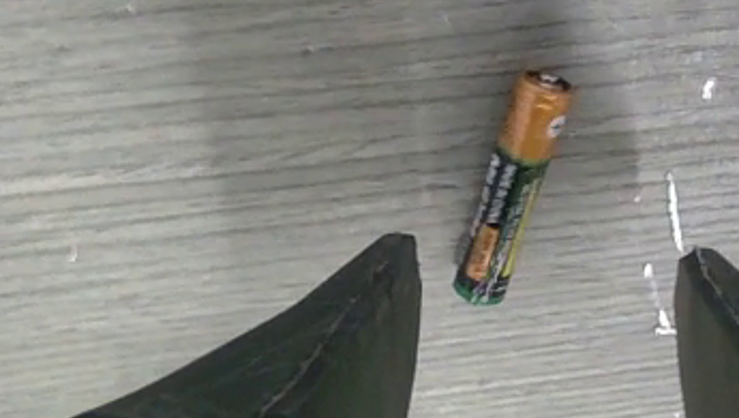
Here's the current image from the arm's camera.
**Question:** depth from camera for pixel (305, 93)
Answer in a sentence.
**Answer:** Pixel (305, 93) sits about 158 mm away.

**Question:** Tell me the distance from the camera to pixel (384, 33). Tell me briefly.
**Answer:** 152 mm.

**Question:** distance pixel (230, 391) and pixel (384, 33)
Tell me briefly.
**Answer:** Estimated: 78 mm.

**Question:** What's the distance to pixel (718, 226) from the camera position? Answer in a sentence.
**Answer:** I'd say 166 mm.

